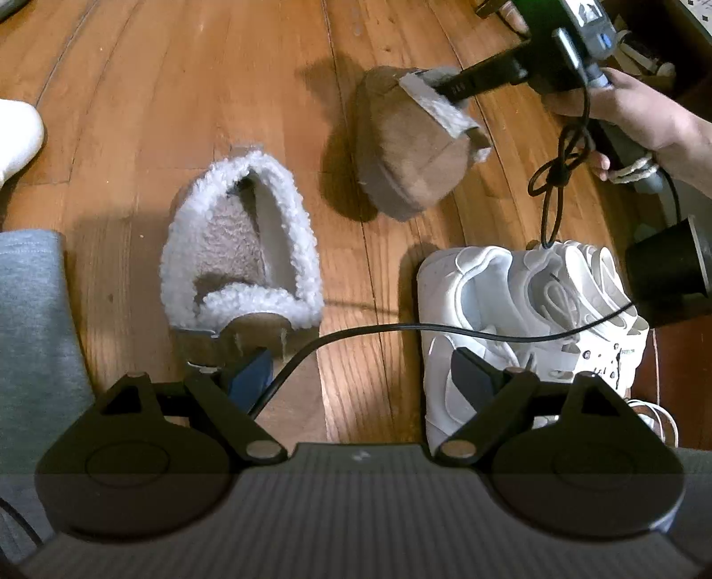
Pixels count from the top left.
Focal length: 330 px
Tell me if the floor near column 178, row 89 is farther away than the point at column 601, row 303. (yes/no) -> No
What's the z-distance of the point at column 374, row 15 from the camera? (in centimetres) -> 42.7 centimetres
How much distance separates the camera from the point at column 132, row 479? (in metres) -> 0.042 metres
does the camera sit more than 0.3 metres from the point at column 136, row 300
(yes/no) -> No
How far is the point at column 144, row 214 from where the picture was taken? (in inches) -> 8.7 inches
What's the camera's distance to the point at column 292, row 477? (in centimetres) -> 5.1 centimetres
